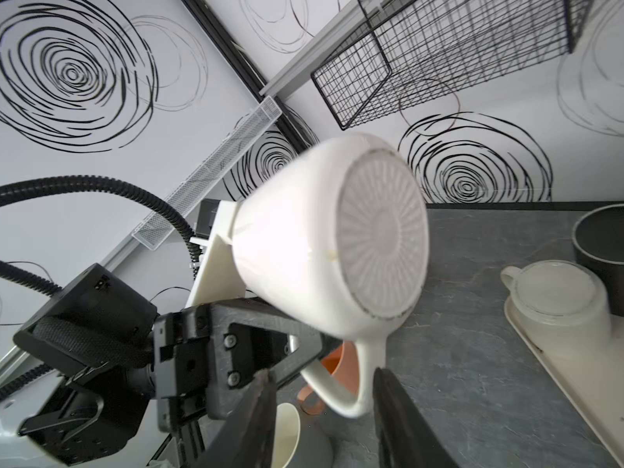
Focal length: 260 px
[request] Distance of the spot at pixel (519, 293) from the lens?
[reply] The spot at pixel (519, 293) sits about 30.5 cm away.
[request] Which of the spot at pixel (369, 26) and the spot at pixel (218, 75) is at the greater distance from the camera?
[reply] the spot at pixel (218, 75)
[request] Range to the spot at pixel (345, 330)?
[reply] I'd say 10.5 cm.
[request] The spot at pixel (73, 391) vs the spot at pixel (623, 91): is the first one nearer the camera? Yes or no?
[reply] Yes.
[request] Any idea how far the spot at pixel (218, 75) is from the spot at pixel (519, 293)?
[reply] 79.4 cm or so.
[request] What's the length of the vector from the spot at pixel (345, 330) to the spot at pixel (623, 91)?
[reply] Roughly 48.2 cm in a straight line.
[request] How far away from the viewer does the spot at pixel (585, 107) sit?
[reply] The camera is 34.7 cm from the spot at pixel (585, 107).
